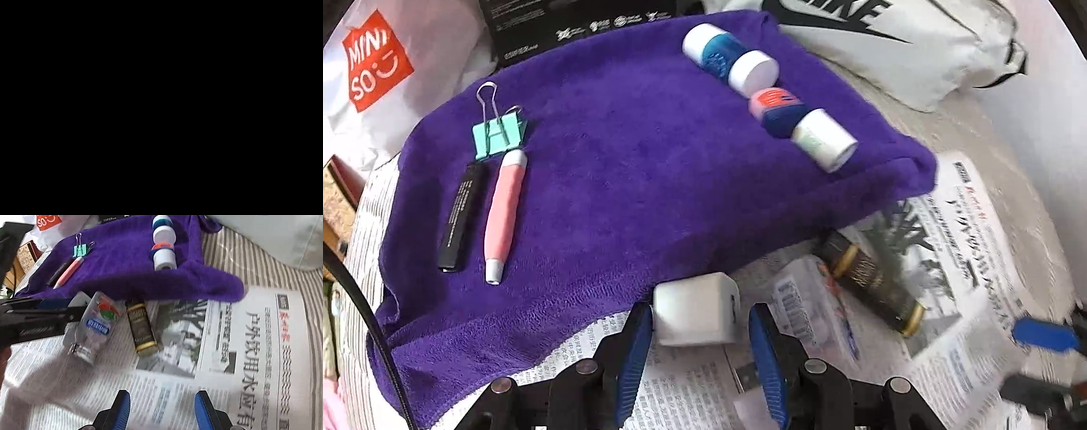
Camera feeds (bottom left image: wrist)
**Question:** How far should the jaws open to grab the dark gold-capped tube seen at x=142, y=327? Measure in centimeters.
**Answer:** 2.3 centimetres

